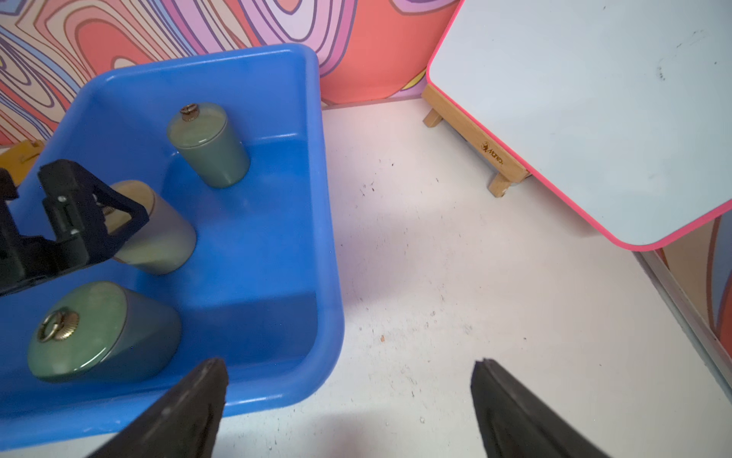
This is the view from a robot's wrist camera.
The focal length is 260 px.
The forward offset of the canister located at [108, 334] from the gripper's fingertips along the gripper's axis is 0.094 metres.
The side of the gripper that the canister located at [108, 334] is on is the left.
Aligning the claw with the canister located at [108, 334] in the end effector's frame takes 0.211 metres to the left and 0.086 metres down.
